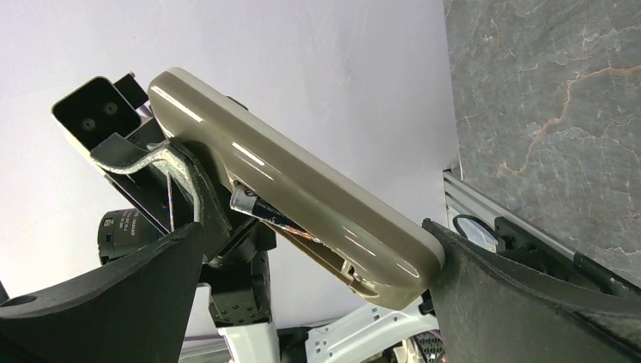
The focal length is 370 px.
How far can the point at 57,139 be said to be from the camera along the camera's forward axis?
0.661 m

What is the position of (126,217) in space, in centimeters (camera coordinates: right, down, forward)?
(-15.4, 2.9, 29.1)

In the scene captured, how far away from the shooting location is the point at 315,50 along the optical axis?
25.75 inches

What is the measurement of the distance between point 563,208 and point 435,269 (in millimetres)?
354

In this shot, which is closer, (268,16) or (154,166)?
(154,166)

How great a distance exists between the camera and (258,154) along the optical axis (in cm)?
13.0

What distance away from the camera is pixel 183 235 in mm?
126

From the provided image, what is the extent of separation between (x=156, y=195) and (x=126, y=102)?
0.087 m

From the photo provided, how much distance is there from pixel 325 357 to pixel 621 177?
383 mm

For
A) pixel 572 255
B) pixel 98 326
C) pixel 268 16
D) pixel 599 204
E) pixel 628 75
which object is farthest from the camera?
pixel 268 16

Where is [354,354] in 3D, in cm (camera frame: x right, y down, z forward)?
(4.5, 22.5, 47.8)

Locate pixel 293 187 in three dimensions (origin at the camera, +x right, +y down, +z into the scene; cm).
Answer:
(-0.9, 0.2, 12.6)

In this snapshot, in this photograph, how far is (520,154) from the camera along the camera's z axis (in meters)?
0.451

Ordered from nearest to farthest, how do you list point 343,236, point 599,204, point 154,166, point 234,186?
point 343,236, point 234,186, point 154,166, point 599,204

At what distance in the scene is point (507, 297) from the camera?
0.269 feet

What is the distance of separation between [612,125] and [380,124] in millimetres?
416

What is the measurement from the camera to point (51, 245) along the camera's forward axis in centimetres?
71.6

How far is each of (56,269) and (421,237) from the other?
0.849 metres

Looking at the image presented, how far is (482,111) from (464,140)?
0.087m

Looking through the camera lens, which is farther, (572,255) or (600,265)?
(572,255)

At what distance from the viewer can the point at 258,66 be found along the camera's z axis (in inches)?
25.78

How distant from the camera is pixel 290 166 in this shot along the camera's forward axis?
0.127m

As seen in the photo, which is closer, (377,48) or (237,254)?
(237,254)
